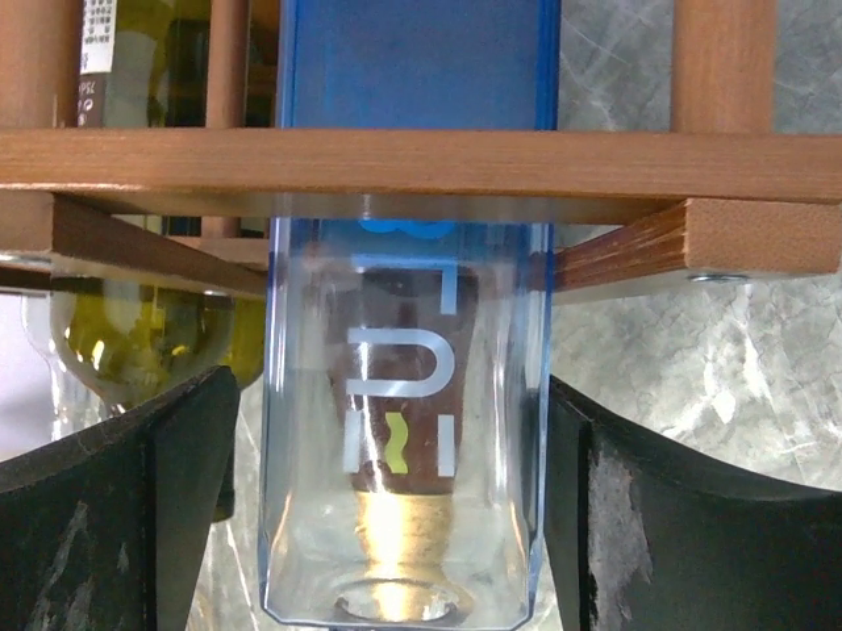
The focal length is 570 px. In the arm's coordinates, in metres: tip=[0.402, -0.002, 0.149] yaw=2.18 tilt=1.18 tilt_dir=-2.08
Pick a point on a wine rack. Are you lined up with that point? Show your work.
Wine rack: at (716, 193)
Where the gripper would land, going straight down: (625, 381)
Error right in the picture ≈ 0.090 m
Error up in the picture ≈ 0.025 m
Picture right, in the arm's axes = (cos(yaw), sin(yaw)) = (cos(2.18), sin(2.18)) = (-0.572, 0.820)
Picture up, in the arm's axes = (-sin(yaw), cos(yaw)) = (-0.820, -0.572)
Move = error right * picture right + error up * picture up = 0.090 * (-0.572, 0.820) + 0.025 * (-0.820, -0.572) = (-0.072, 0.059) m
Target = tip + move = (0.402, -0.002) + (-0.072, 0.059) = (0.330, 0.057) m
Length of the move = sqrt((-0.072)^2 + 0.059^2) = 0.093 m
Lined up (within 0.02 m)? 0.093 >= 0.02, so no
